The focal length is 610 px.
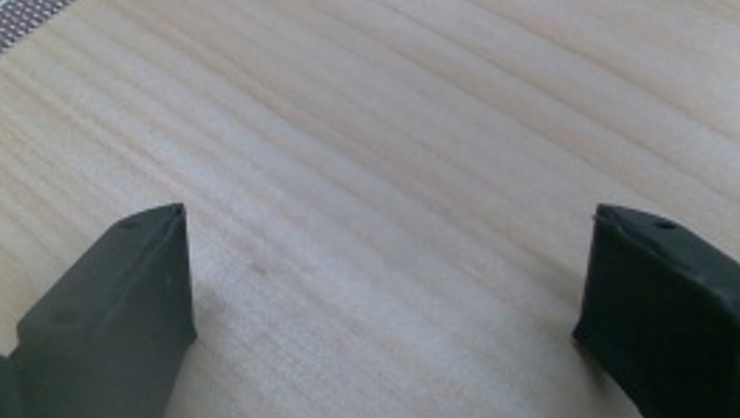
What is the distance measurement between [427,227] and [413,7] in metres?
0.059

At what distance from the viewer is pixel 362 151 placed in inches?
4.87

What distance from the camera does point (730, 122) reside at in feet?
0.433

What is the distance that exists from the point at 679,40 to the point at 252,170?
101mm

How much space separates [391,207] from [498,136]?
2.8 cm

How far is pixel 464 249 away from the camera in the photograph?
0.374 ft

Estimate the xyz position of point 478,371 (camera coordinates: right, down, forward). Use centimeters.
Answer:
(1.8, 2.7, 10.3)

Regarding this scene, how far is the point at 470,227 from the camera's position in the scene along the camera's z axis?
116 mm

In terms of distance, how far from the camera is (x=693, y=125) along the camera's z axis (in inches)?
5.17

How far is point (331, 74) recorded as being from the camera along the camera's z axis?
0.134 m

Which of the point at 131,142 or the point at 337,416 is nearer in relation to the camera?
the point at 337,416

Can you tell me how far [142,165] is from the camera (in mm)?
120

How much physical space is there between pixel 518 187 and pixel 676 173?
0.032 metres

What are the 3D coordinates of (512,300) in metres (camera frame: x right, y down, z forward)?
(0.025, 0.016, 0.109)

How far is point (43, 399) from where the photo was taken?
0.059m

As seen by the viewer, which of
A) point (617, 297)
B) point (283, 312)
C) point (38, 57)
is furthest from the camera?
point (38, 57)

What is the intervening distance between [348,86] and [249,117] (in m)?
0.022

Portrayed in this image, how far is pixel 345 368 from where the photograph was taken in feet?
0.334

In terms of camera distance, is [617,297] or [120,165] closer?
[617,297]

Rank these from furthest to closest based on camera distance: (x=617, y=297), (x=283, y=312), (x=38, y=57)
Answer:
1. (x=38, y=57)
2. (x=283, y=312)
3. (x=617, y=297)

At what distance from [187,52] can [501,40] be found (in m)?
0.071

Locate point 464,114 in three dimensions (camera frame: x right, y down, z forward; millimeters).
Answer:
(20, -20, 130)
